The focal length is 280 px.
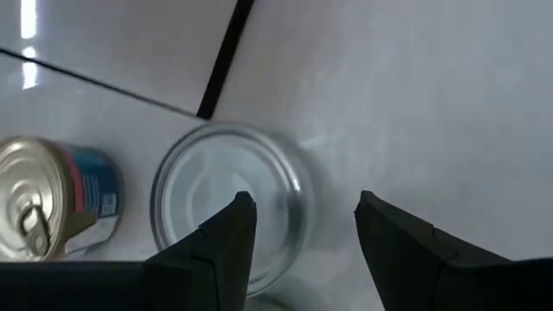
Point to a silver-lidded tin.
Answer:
(226,203)

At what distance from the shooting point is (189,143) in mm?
155

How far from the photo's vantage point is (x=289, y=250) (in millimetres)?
139

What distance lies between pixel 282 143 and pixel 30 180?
143 mm

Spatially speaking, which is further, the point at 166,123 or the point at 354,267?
the point at 166,123

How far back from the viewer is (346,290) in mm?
142

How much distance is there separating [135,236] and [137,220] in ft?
0.034

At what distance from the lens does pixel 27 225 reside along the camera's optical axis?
0.508 ft

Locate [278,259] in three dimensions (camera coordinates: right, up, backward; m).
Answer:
(0.000, -0.050, -0.138)

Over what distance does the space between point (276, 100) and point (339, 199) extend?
0.068 m

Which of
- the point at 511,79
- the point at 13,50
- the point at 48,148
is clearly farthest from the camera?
the point at 13,50

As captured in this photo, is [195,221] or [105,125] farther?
[105,125]

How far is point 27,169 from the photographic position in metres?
0.157

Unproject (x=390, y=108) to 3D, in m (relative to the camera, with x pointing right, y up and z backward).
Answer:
(0.059, 0.026, -0.147)

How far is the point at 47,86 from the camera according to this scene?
0.226m

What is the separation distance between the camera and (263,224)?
13.9 centimetres

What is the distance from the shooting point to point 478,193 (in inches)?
5.14
